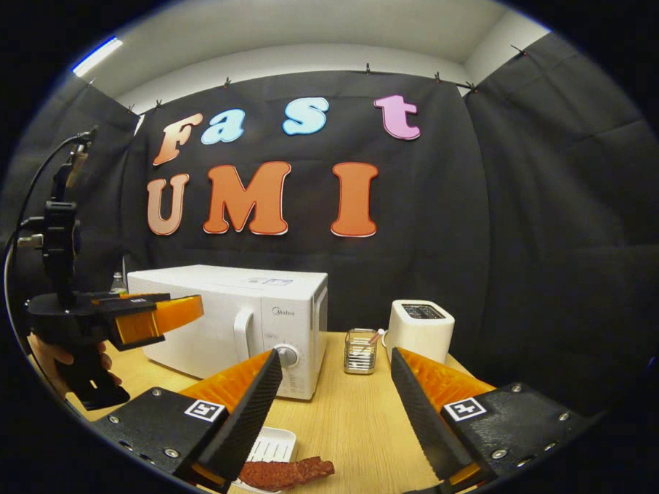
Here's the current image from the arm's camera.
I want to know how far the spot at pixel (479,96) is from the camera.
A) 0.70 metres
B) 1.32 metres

A

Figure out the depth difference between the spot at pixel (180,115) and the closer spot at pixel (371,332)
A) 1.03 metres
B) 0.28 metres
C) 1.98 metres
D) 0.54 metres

B

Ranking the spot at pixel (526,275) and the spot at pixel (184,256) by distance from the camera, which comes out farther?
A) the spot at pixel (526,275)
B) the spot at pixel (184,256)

B

